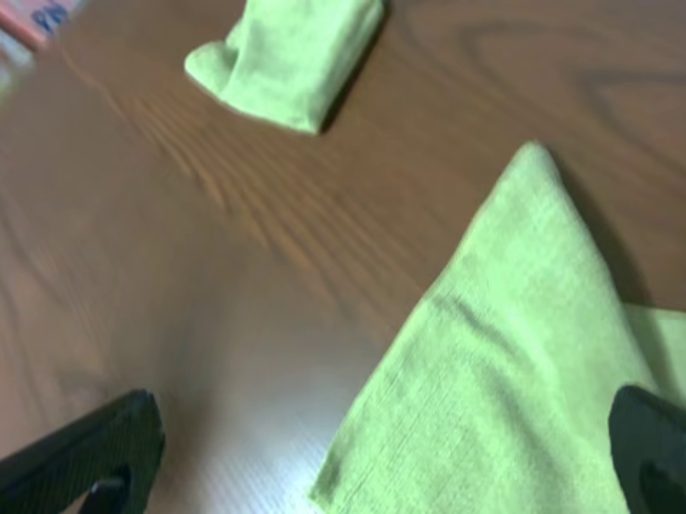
Checking: how far is the surface at x=506, y=83 from my camera right now?
=> 13.8 inches
Which has more distance from the camera: the surface at x=546, y=416 or the surface at x=155, y=163?
=> The surface at x=155, y=163
the depth at the surface at x=89, y=86?
=> 24.7 inches
Calculate the distance from the surface at x=546, y=416 to the surface at x=89, y=86.
=> 26.0 inches
Please report the distance between the lens and the surface at x=323, y=123.
=> 16.5 inches
Does the surface at x=375, y=96 sit beyond the 20 inches mark from the camera?
=> No
need distance the surface at x=323, y=123 to the surface at x=543, y=460
=> 12.5 inches
i need the depth for the surface at x=543, y=460
=> 10.2 inches
